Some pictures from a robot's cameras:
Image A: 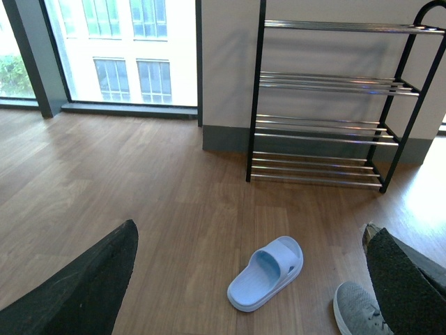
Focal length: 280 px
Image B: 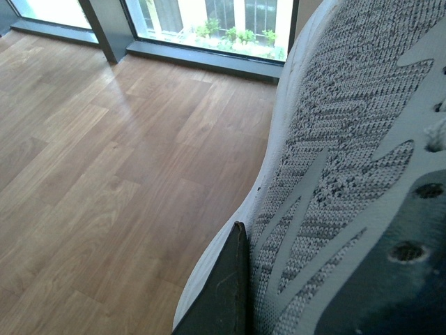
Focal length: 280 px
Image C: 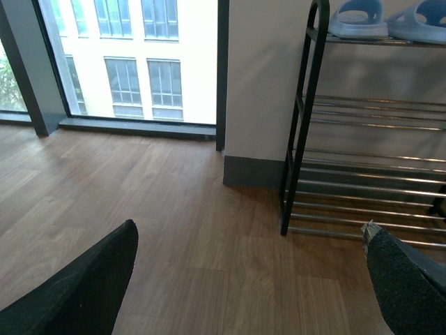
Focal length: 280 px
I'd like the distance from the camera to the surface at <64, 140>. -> 1296 millimetres
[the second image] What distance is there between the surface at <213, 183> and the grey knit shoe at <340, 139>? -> 713 millimetres
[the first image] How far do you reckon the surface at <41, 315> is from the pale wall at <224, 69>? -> 1028 millimetres
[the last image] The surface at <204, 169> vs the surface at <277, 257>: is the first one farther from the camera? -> yep
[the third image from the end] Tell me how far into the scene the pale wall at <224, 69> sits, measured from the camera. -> 1006 millimetres
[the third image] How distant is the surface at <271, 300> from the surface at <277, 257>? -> 126 millimetres
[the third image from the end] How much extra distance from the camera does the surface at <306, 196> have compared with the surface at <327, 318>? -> 327 millimetres
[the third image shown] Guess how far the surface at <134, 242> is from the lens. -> 94 millimetres
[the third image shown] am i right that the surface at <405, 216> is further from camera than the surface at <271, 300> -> yep
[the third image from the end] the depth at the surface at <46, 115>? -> 1537 millimetres
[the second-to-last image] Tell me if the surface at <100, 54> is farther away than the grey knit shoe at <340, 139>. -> yep
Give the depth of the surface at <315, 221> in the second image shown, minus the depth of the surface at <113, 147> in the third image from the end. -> -1142 millimetres
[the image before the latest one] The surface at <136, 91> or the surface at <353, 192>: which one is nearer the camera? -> the surface at <353, 192>
